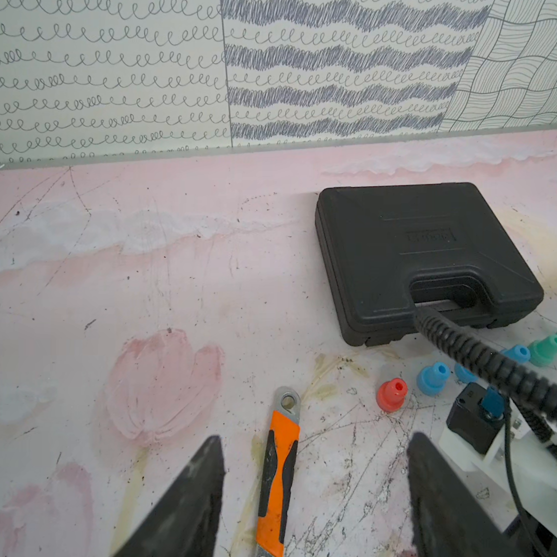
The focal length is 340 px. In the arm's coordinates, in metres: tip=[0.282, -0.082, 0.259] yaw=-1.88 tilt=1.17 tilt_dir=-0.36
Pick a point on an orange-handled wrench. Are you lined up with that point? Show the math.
Orange-handled wrench: at (278, 480)
Where the gripper would land if lowered straight down: (285, 524)
Offset right in the image ≈ -0.007 m
Offset up in the image ≈ 0.028 m
Image right, in the arm's axes = (cos(yaw), sin(yaw)) = (cos(-1.88), sin(-1.88)) = (-0.304, -0.953)
Image up, in the arm's axes = (-sin(yaw), cos(yaw)) = (0.953, -0.304)
Move = offset right × image right + offset up × image up = -0.007 × (-0.304, -0.953) + 0.028 × (0.953, -0.304) = (0.029, -0.002) m
New position = tip + move = (0.282, -0.082) + (0.029, -0.002) = (0.311, -0.084) m
Distance to move = √(0.029² + (-0.002)²) = 0.029 m
Lined up (within 0.02 m)? 0.029 ≥ 0.02, so no
